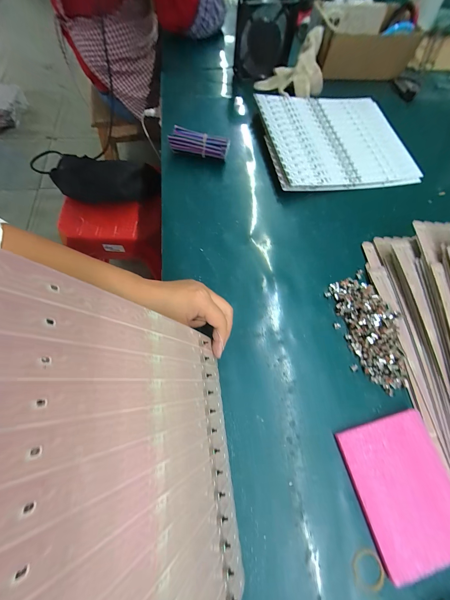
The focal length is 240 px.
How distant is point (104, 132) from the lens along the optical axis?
896mm

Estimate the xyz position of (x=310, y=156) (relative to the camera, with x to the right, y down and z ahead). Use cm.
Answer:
(15.7, -26.5, 44.7)

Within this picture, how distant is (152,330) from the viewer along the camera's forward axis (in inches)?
7.22

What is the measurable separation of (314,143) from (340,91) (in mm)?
210

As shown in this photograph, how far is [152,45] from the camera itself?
719 millimetres

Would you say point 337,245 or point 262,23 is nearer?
point 337,245

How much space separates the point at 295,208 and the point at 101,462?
16.97 inches

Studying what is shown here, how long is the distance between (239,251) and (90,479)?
0.329 metres

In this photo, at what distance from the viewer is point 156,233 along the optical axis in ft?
2.118

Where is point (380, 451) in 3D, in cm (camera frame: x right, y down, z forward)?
(18.3, 17.8, 28.4)

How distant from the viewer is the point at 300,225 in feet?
1.357

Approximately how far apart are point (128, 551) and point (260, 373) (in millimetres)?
223

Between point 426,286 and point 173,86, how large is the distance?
2.259 ft

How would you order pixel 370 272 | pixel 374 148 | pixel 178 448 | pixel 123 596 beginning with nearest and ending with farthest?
pixel 123 596 → pixel 178 448 → pixel 370 272 → pixel 374 148

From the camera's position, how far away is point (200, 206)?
414 mm

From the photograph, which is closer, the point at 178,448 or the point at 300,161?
the point at 178,448

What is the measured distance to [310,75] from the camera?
0.498m

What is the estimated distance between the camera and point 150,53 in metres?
0.739

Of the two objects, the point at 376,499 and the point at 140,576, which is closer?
the point at 140,576

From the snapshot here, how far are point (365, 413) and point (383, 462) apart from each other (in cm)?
5.2

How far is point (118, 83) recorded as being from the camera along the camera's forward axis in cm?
73.1

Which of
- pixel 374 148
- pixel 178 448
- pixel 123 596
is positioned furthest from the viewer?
pixel 374 148

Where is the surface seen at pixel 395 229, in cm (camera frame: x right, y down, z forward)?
(29.2, -12.0, 41.5)
